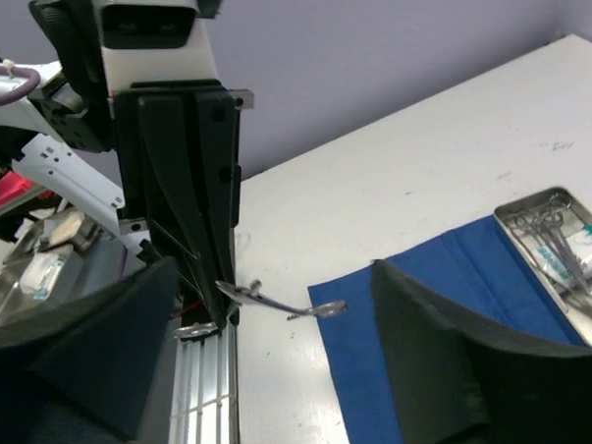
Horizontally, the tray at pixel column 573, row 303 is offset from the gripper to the right.
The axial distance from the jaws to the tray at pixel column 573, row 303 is 11.1 centimeters.
